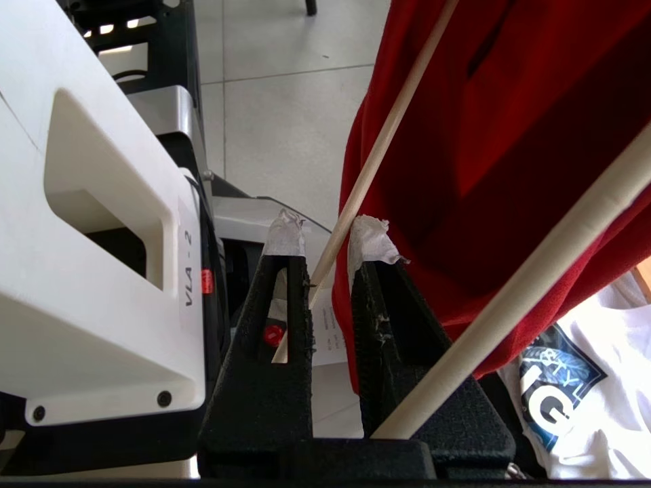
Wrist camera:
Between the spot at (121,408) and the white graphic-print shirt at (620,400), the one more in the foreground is the spot at (121,408).
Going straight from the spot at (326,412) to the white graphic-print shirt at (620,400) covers 32 cm.
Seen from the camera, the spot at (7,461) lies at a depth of 30 cm.
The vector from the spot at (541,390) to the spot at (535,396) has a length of 1 cm.
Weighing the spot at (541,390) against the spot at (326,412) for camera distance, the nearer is the spot at (541,390).
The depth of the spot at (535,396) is 46 cm.
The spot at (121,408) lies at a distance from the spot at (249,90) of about 94 cm.
